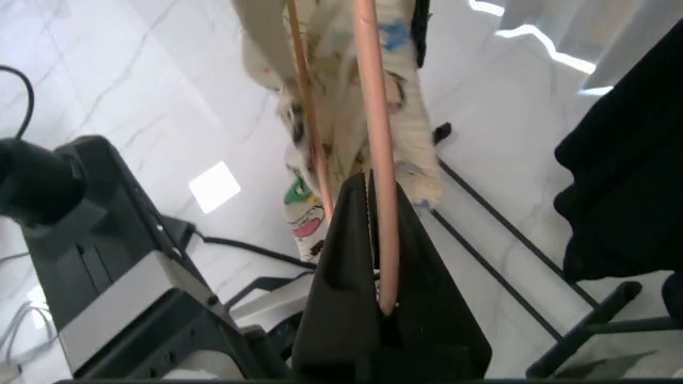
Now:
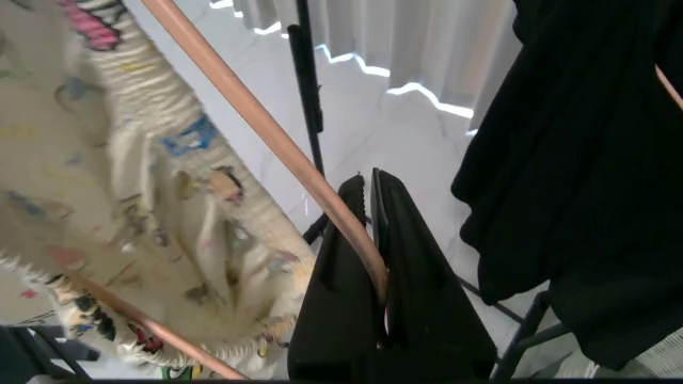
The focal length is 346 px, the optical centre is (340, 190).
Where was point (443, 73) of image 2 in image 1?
[569, 17]
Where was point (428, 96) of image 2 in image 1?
[544, 42]
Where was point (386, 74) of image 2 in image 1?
[499, 12]
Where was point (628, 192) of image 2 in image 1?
out of view
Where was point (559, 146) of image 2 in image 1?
out of view
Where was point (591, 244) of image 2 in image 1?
out of view
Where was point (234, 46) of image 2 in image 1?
out of view
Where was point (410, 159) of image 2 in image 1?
[507, 113]
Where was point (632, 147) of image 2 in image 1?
out of view
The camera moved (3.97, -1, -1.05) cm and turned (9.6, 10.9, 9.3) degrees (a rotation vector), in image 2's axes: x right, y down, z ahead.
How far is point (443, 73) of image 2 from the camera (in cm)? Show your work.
Same point in image 1: (569, 17)
Lens distortion: small
Corrected for the turn = (569, 17) rotated by (-9.6, -10.9, -9.3) degrees = (452, 72)
Parallax in x = 452 - 443 = 9 px, too small to triangulate
Estimated depth ≈ 137.4 cm
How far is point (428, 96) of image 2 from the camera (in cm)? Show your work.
Same point in image 1: (544, 42)
Lens distortion: small
Corrected for the turn = (544, 42) rotated by (-9.6, -10.9, -9.3) degrees = (437, 94)
Parallax in x = 437 - 428 = 9 px, too small to triangulate
Estimated depth ≈ 151.6 cm
